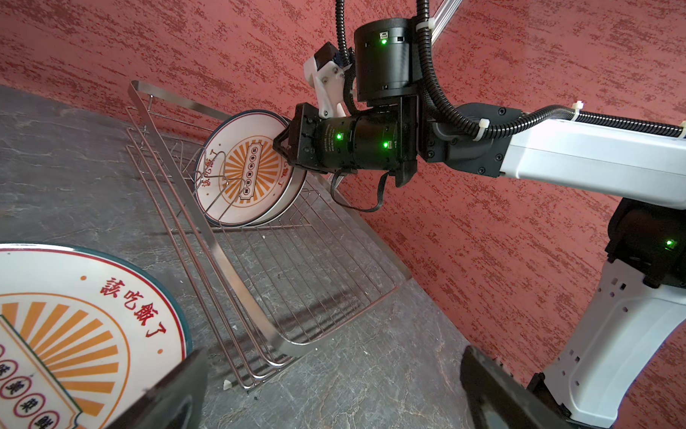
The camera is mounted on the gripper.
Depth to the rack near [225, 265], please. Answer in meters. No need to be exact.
~0.21 m.
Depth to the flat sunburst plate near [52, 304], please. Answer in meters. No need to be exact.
~0.19 m.
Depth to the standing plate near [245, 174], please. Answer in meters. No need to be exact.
~0.39 m.
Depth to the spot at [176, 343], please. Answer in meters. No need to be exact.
~0.21 m.
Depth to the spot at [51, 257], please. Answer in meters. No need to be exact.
~0.20 m.
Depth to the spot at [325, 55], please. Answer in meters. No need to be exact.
~0.32 m.
